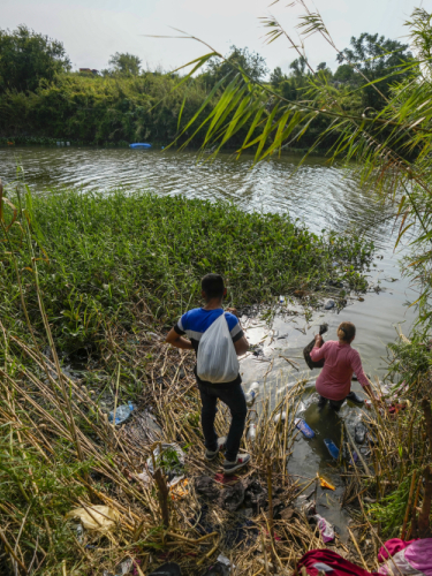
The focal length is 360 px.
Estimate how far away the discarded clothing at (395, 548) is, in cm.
193.5
